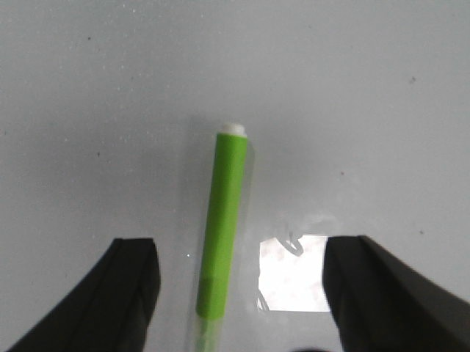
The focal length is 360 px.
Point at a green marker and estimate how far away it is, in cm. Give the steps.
Location: (224, 235)
Edges: (204, 236), (233, 240)
Size in the image = √((233 - 204)² + (240 - 236)²) = 29 px
True size ≈ 1.5 cm
Distance = focal length × true size / size in the image = 360 × 1.5 / 29 = 18.6 cm
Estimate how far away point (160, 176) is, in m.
0.198
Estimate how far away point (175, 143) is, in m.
0.197
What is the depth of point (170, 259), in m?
0.201
